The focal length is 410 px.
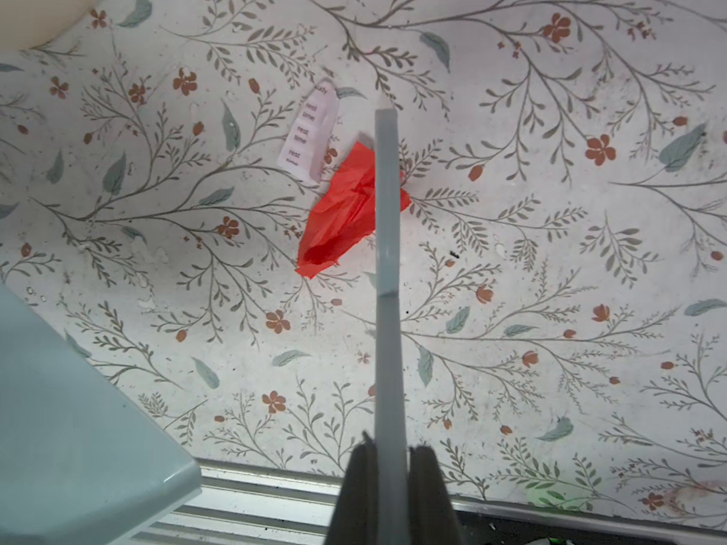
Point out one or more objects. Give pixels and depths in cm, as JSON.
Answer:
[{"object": "table", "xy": [698, 203], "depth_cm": 24.2}, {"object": "red scrap", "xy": [344, 209], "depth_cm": 27.5}, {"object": "white printed scrap", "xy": [311, 136], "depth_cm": 26.5}]

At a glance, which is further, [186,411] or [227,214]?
[186,411]

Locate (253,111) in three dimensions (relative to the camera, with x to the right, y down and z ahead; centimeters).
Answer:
(-7.4, -10.3, 27.6)

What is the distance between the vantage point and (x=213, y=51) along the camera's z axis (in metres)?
0.269

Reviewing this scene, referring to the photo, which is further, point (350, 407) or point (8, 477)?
point (350, 407)

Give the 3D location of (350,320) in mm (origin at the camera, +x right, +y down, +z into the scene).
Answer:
(-8, 32, 304)

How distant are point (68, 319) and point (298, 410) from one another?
19.4 cm

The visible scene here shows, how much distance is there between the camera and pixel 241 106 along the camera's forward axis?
276 millimetres

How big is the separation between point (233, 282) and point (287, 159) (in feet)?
0.319

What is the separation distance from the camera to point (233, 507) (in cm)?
36.6

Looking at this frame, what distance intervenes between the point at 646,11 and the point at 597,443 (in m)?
0.276

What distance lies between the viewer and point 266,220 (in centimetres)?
29.5

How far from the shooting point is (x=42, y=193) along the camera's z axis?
12.50 inches

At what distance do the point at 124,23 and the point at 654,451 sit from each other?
0.469 m

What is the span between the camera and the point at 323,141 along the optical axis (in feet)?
0.881

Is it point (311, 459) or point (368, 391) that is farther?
point (311, 459)

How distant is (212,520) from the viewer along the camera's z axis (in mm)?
374

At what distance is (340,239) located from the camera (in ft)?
0.936
